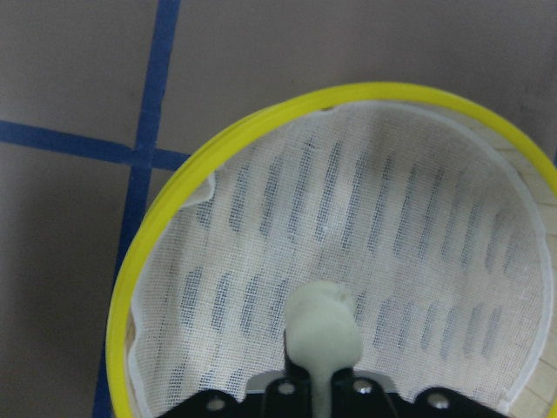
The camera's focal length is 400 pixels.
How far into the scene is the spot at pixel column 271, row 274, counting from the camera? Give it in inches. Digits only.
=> 7.7
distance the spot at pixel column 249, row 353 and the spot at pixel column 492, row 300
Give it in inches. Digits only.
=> 5.5
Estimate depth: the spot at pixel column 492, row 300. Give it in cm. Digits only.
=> 22.7
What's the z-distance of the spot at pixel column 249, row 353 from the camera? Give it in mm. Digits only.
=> 201
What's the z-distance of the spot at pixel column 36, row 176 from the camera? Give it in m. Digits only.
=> 0.196
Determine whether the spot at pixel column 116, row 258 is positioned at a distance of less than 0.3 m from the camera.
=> Yes.
